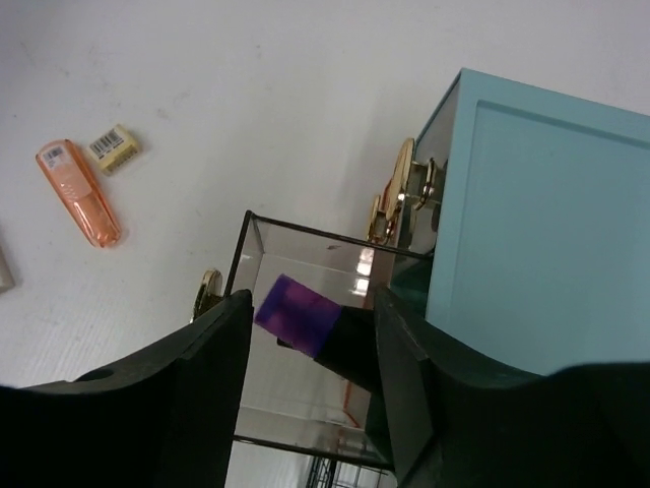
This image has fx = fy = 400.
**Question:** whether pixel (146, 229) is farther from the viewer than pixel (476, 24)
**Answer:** no

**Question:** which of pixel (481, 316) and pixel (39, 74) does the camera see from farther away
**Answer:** pixel (39, 74)

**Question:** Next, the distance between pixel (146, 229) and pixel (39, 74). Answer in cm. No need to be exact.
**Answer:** 15

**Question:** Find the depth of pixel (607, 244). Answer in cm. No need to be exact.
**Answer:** 16

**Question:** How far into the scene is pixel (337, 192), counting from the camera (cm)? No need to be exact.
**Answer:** 31

